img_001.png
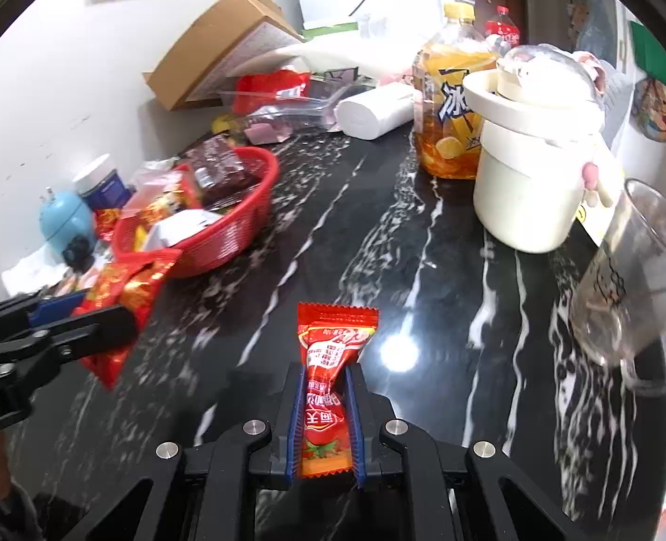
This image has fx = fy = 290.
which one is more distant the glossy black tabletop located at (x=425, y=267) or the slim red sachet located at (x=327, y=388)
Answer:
the glossy black tabletop
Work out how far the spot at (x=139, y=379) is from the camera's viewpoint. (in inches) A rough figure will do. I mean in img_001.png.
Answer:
about 7 in
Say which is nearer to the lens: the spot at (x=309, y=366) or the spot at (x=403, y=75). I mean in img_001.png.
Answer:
the spot at (x=309, y=366)
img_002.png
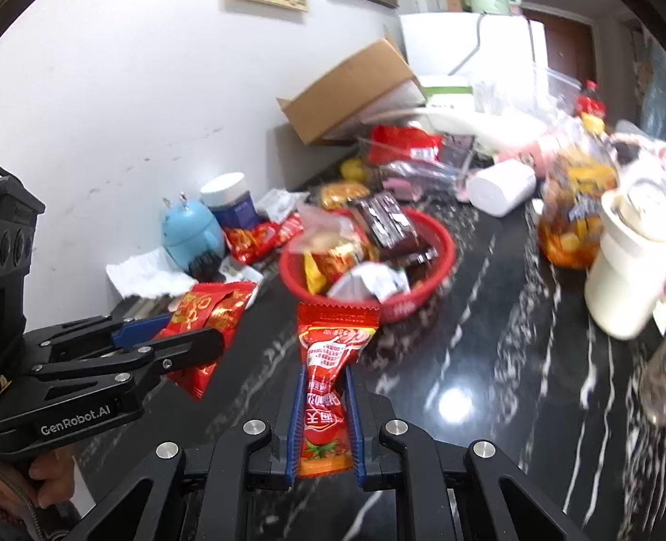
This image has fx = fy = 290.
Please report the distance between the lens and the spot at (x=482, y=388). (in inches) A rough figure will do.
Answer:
about 8 in
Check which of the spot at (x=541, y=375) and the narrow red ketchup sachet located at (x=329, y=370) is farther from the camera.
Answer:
the spot at (x=541, y=375)
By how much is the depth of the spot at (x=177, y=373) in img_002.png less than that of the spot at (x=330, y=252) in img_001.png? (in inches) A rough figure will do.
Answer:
4 in
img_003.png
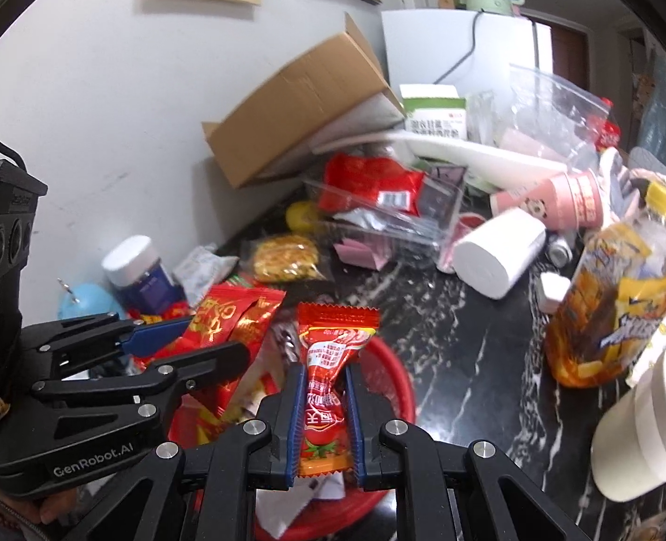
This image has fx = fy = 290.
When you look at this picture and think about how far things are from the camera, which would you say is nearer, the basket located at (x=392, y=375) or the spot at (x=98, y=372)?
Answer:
the basket located at (x=392, y=375)
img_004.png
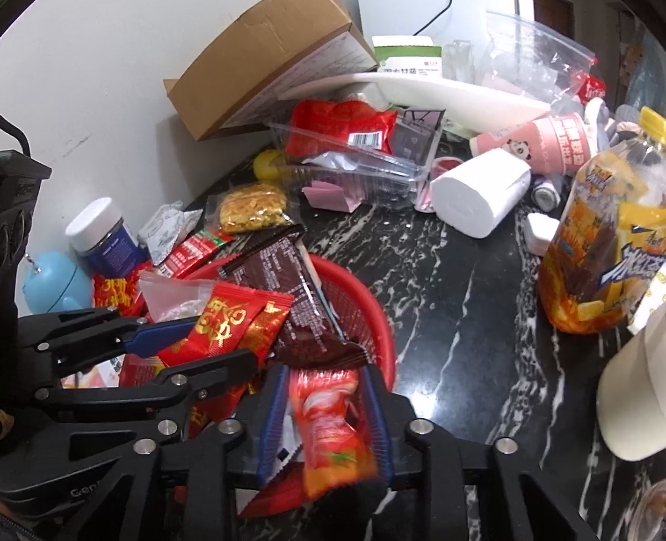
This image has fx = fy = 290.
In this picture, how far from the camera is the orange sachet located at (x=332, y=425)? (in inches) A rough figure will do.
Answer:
about 5 in
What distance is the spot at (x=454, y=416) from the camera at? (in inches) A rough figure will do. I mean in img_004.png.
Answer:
about 6 in
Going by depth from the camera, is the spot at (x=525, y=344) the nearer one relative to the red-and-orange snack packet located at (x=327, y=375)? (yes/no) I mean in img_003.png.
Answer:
no
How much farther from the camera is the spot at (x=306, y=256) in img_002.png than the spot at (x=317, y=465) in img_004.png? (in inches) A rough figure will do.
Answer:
8 in
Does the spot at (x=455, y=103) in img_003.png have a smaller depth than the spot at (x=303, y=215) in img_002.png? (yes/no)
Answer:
no
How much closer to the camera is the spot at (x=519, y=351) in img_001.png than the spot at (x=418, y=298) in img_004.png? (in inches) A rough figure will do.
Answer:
3 in
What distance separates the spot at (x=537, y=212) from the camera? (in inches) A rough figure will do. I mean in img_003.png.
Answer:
about 13 in
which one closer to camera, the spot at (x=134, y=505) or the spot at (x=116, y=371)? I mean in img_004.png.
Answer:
the spot at (x=134, y=505)
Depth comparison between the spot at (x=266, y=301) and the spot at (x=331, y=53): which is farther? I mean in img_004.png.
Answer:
the spot at (x=331, y=53)
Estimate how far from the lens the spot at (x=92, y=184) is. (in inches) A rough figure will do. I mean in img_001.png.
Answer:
about 12 in
